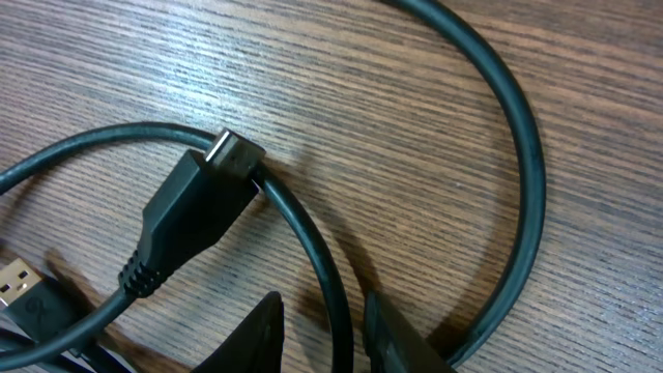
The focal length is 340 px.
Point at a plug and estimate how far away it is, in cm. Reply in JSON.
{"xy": [205, 193], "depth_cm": 8.2}
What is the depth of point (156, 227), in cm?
8.1
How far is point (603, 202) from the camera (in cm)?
8.5
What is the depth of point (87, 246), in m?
0.119
